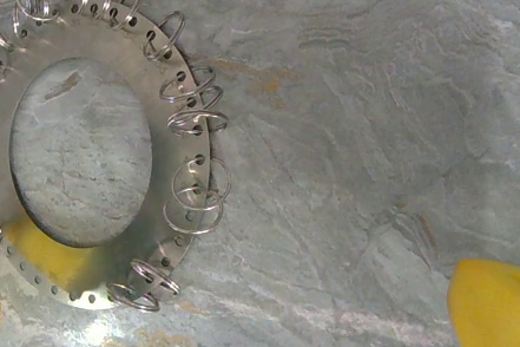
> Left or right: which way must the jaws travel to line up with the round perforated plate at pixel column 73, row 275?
left
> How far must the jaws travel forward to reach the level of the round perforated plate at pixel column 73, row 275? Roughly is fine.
9 cm
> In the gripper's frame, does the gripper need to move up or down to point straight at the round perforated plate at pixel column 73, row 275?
down
